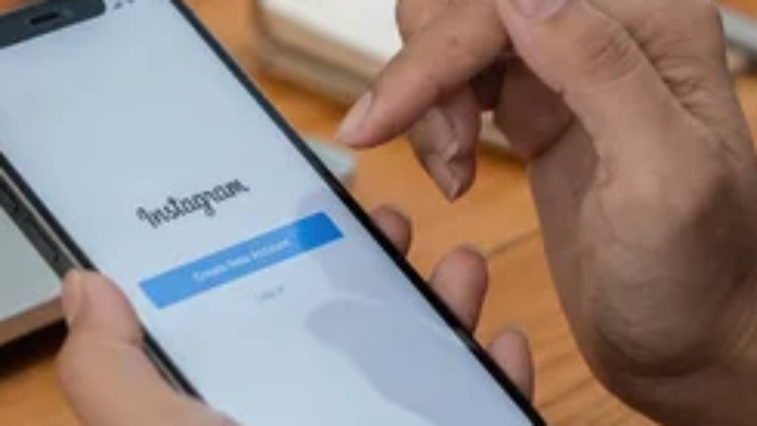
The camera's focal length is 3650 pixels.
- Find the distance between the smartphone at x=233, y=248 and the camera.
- About 79.4 cm
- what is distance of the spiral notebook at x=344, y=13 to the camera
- About 96.7 cm
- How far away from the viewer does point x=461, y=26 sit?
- About 81.8 cm
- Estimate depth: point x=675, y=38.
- About 81.4 cm
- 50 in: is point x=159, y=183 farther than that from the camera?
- Nope
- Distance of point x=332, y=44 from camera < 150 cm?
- Yep
